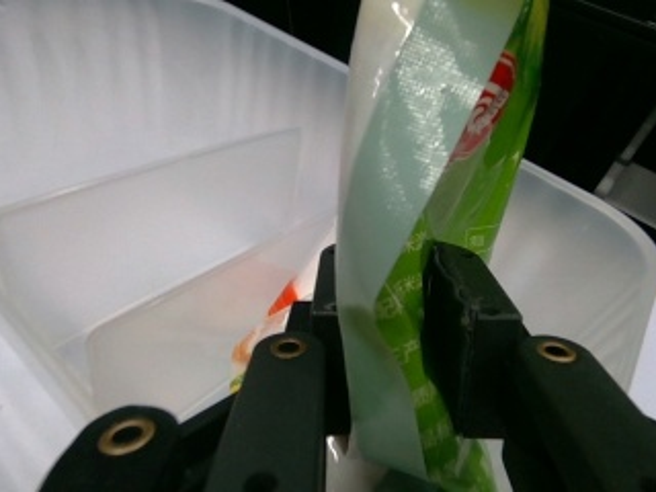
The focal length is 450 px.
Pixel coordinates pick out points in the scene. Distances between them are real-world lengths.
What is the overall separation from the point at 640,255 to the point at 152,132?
9.02 inches

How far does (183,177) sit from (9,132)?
85mm

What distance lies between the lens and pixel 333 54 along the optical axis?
1.323 metres

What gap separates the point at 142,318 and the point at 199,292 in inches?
0.66

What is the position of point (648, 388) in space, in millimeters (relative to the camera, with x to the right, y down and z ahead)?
(160, 71, 212)

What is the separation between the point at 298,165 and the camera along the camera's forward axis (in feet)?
0.723

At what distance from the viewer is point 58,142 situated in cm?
21.0

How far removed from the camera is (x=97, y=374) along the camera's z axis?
10.7 cm

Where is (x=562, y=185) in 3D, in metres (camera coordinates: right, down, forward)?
(0.080, -0.021, 0.147)

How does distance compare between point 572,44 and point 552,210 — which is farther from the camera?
point 572,44

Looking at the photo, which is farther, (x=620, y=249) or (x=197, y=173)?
(x=197, y=173)

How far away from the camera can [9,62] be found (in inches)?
7.08

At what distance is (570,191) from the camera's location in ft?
0.475

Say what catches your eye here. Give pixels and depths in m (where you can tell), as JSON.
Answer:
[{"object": "divided bin", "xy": [124, 154], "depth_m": 0.239}, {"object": "green pouch", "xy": [452, 113]}]

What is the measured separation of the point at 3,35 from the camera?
174 millimetres

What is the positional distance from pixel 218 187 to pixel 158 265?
0.040 m

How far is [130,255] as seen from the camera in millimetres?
170

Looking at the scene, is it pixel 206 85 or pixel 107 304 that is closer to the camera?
pixel 107 304
